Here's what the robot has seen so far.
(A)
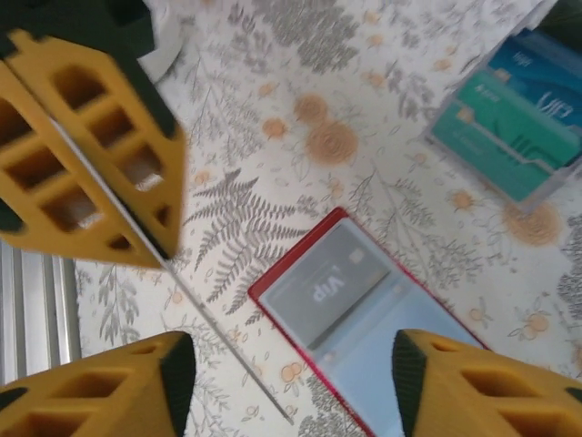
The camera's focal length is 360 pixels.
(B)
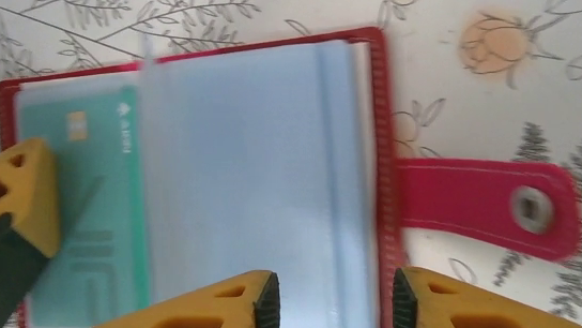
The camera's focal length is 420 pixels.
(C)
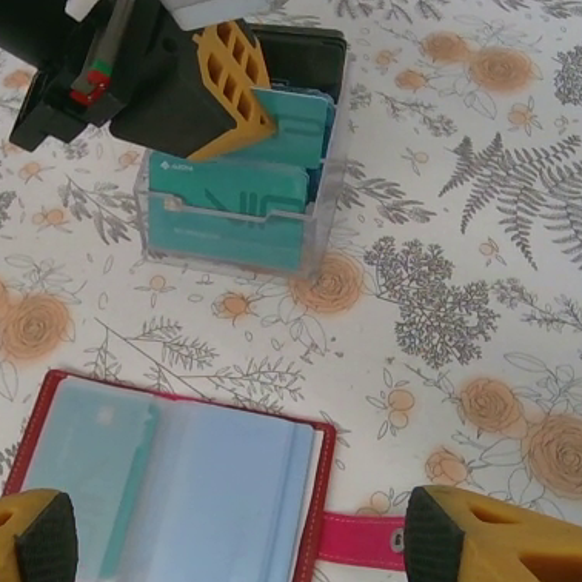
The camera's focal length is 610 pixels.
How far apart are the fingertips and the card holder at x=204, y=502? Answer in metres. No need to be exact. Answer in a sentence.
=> The gap is 0.21 m.
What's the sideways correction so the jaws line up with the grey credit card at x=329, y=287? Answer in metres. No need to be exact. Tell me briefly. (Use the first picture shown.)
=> Around 0.03 m to the right.
